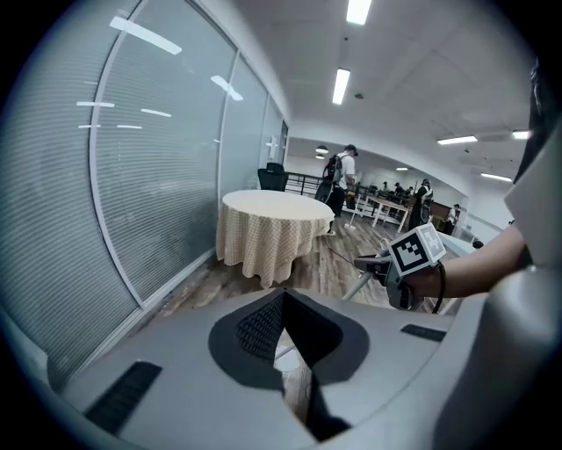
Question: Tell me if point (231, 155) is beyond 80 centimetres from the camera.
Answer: yes

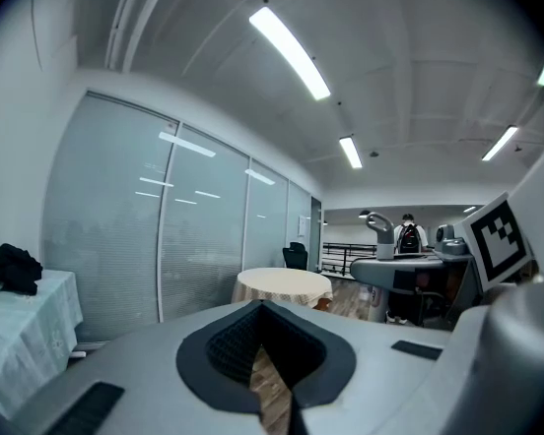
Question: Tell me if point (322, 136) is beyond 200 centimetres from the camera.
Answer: yes

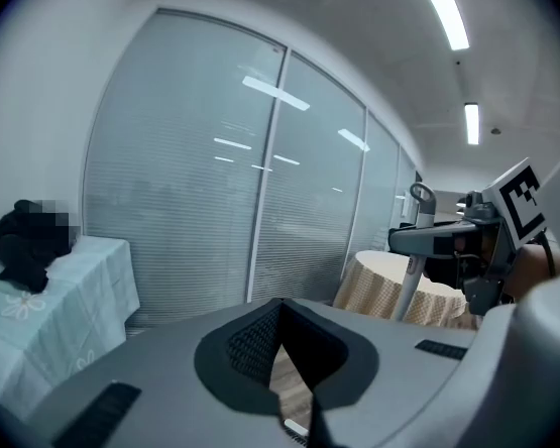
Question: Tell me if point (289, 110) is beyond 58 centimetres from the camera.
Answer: yes

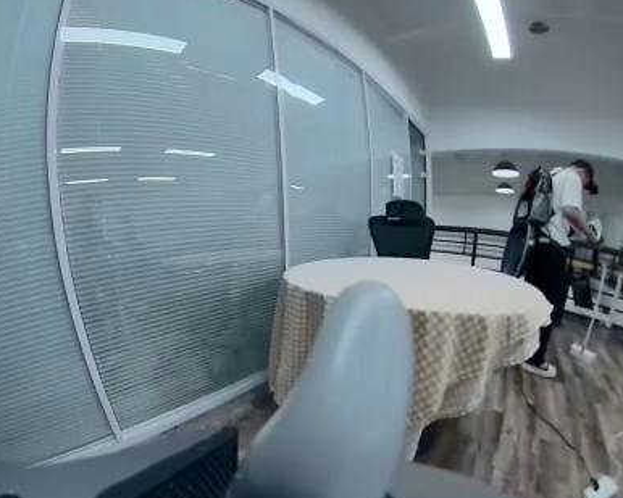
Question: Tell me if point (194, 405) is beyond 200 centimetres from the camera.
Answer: no

